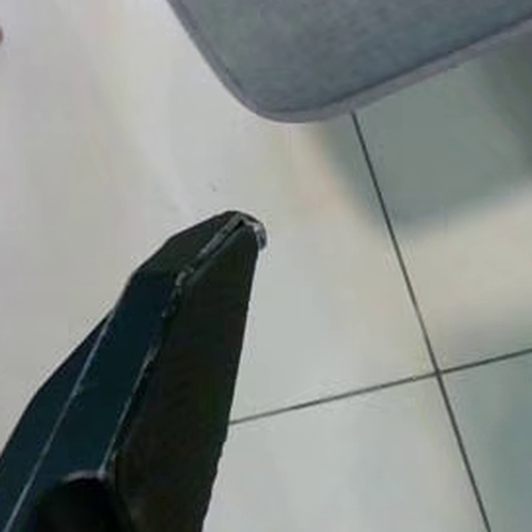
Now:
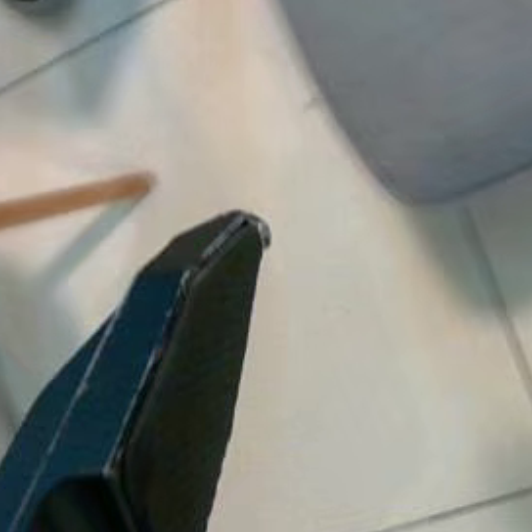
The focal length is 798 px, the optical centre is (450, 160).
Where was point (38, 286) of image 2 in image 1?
out of view
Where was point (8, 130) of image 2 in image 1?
out of view
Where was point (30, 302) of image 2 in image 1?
out of view
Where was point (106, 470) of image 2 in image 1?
on the gripper
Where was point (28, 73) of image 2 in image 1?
out of view
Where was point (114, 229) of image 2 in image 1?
out of view
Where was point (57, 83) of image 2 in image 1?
out of view
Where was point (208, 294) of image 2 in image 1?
on the gripper
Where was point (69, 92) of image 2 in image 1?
out of view
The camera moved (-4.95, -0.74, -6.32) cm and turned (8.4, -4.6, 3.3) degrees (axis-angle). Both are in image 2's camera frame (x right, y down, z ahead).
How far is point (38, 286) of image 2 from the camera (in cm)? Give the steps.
In image 1: out of view, so can't triangulate
Depth by eye ~ 91.1 cm
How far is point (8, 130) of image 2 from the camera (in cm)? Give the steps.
In image 1: out of view, so can't triangulate
Depth by eye ~ 92.6 cm
